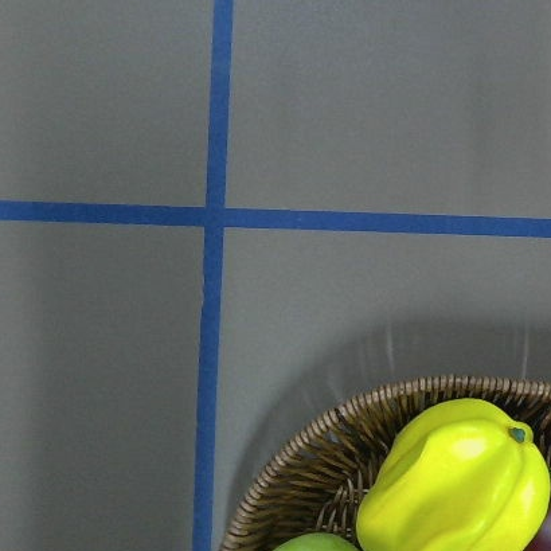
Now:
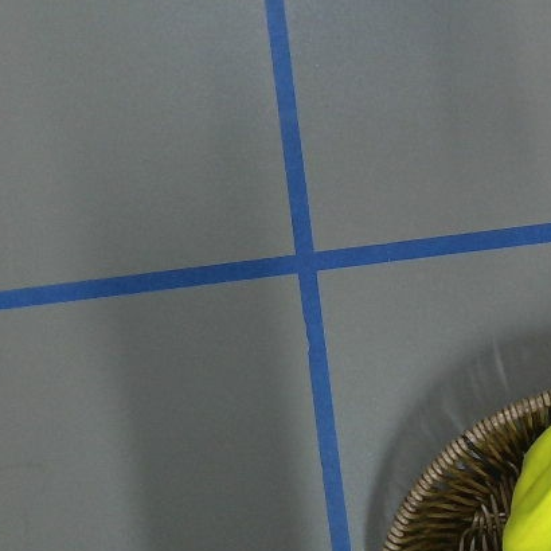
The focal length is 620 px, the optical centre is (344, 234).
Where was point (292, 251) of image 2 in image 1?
[202, 204]
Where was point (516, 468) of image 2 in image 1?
[387, 447]
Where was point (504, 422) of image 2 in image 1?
[378, 401]
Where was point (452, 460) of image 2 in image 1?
[321, 431]
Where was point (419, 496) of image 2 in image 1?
[283, 462]
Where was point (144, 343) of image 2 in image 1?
[36, 270]
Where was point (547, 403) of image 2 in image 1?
[423, 388]
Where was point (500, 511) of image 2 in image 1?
[365, 487]
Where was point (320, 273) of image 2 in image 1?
[227, 230]
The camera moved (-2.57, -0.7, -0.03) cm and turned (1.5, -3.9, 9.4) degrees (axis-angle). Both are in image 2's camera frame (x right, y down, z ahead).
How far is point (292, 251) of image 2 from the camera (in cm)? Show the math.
Match in image 1: (202, 204)
Lens distortion: small
Corrected for the turn = (202, 204) rotated by (-1.5, 3.9, -9.4) degrees = (244, 240)
Parallax in x = 244 − 292 = -48 px
Pixels from centre = 244 − 344 = -100 px
Depth = (focal length × move right − pixels from centre × move ahead) / parallax = (620 × (-2.57) − (-100) × (-0.03)) / (-48) = (-1593.4 − 3) / (-48) = -1596.4 / (-48) = 33.3 cm
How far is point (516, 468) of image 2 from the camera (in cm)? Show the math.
Match in image 1: (387, 447)
Lens distortion: small
Corrected for the turn = (387, 447) rotated by (-1.5, 3.9, -9.4) degrees = (466, 454)
Parallax in x = 466 − 516 = -50 px
Pixels from centre = 466 − 344 = 122 px
Depth = (focal length × move right − pixels from centre × move ahead) / parallax = (620 × (-2.57) − 122 × (-0.03)) / (-50) = (-1593.4 − (-3.66)) / (-50) = -1589.74 / (-50) = 31.8 cm
